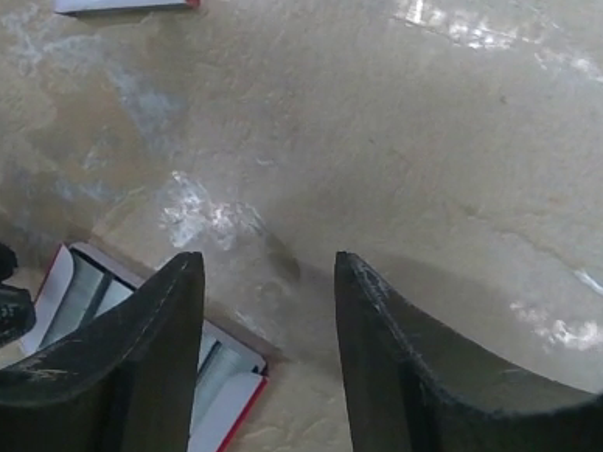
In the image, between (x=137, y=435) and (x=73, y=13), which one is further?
(x=73, y=13)

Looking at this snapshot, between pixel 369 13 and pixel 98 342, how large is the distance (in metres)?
0.110

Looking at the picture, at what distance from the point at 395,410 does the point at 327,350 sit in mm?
101

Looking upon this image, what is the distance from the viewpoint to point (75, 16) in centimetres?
17.0

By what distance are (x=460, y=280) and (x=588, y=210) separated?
3.6cm

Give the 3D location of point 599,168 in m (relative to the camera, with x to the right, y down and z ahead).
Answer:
(0.073, -0.014, 0.153)

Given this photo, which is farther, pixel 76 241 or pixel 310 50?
pixel 76 241

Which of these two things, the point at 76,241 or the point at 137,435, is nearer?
the point at 137,435

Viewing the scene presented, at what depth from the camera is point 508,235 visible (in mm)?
161

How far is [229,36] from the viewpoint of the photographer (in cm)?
16.5

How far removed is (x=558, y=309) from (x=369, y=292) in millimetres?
74

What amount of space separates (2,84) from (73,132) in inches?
1.12

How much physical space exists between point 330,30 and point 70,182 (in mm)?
91

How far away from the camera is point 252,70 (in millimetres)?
166

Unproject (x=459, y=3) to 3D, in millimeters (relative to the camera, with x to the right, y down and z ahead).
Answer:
(39, -56, 152)

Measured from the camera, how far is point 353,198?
167 mm

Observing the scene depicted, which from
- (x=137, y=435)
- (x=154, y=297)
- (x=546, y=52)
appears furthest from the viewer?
(x=546, y=52)

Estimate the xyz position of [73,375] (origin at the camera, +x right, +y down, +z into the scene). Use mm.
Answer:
(-28, 18, 75)

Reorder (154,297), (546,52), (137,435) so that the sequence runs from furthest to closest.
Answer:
(546,52) → (154,297) → (137,435)

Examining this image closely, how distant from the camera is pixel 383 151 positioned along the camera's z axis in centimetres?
16.3

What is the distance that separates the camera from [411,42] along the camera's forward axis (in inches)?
6.15

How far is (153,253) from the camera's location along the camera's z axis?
0.183 metres

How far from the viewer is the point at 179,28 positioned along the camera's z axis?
6.60 inches
